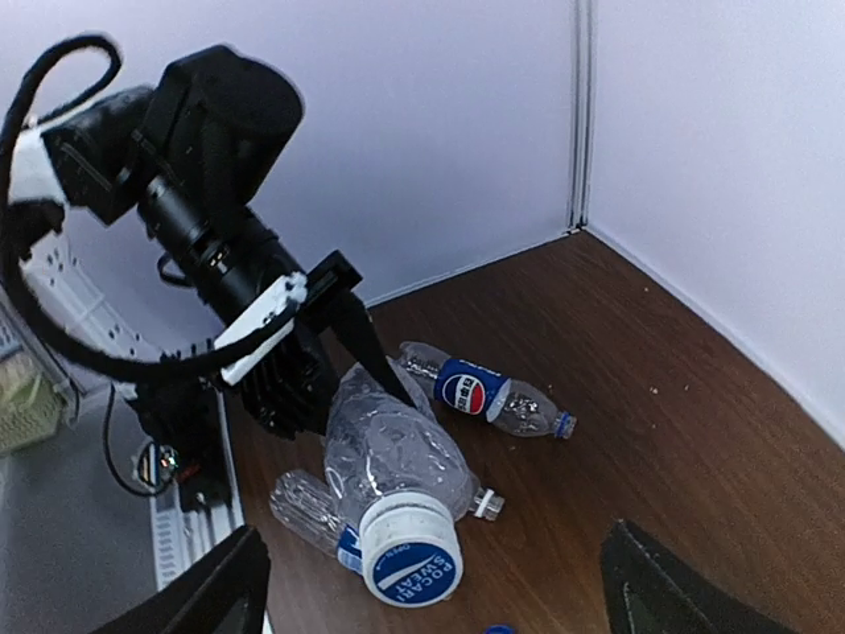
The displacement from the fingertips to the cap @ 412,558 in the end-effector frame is 0.6 cm to the left, 2.4 cm down and 1.6 cm forward.
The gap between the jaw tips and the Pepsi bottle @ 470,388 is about 41.5 cm.
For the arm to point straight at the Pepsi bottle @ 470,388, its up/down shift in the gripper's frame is 19.2 cm down.
